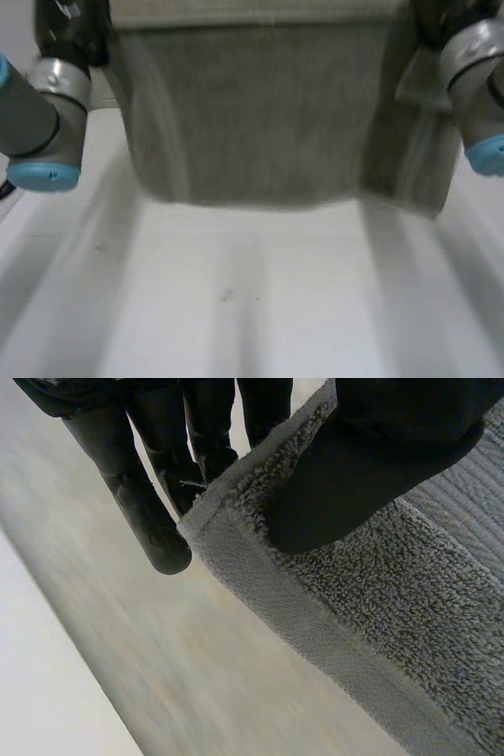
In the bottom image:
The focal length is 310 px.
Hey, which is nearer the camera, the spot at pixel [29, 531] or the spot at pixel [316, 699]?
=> The spot at pixel [316, 699]
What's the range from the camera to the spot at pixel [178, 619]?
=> 55.7 cm
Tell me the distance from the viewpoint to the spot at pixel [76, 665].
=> 56.2 cm
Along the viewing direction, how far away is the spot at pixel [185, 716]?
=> 53.1 cm
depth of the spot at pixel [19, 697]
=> 54.8 cm
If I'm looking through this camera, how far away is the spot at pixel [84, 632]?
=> 56.8 cm
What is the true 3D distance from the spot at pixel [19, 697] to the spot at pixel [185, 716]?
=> 30.3 cm
